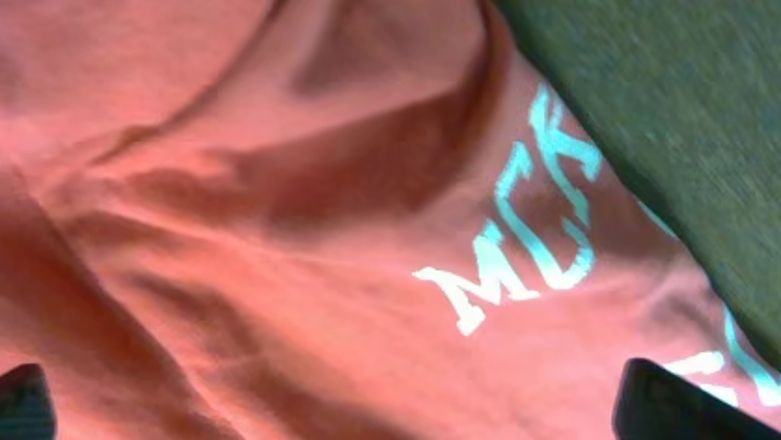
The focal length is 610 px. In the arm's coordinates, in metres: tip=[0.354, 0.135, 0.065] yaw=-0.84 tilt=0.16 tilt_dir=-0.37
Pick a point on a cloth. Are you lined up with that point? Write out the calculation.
Cloth: pixel (207, 163)
Where the gripper would land: (296, 204)
Gap right in the image ≈ -0.023 m
Gap up in the image ≈ 0.012 m
Image right, in the arm's axes = (cos(yaw), sin(yaw)) = (cos(-0.84), sin(-0.84)) = (0.667, -0.745)
Image up, in the arm's axes = (-sin(yaw), cos(yaw)) = (0.745, 0.667)
Move = gap right × image right + gap up × image up = -0.023 × (0.667, -0.745) + 0.012 × (0.745, 0.667) = (-0.006, 0.025) m
Goal = tip + move = (0.354, 0.135) + (-0.006, 0.025) = (0.348, 0.160) m
Distance to move = √((-0.006)² + 0.025²) = 0.026 m
Lined up (within 0.02 m)? 0.026 ≥ 0.02, so no
